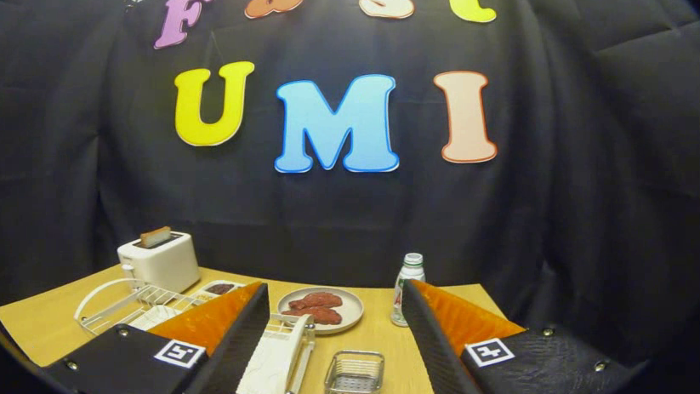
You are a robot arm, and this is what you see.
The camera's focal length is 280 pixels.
How far into the scene is the small bottle at [412, 273], counting from the camera? Answer in a sentence.

Along the camera's viewing axis, the small bottle at [412, 273] is 0.519 metres out.

The dish rack at [276, 360] is how far from the camera? Tell me briefly.

The dish rack at [276, 360] sits 0.417 metres from the camera.

Please give distance of the small bottle at [412, 273] from the white toaster at [158, 261]. Answer in a sentence.

Between the small bottle at [412, 273] and the white toaster at [158, 261], the distance is 0.583 metres.

From where the camera stands, is the white toaster at [158, 261] or pixel [147, 146] closer? Answer in a sentence.

When the white toaster at [158, 261] and pixel [147, 146] are compared by distance to the camera, the closer is the white toaster at [158, 261].

How distant is pixel [147, 146] from the dish rack at [276, 360]? Answer in a sentence.

As the crow flies, the dish rack at [276, 360] to pixel [147, 146] is 0.894 metres.

Can you tell if pixel [531, 98] is closer to the camera than pixel [134, 147]? Return a boolean.

True

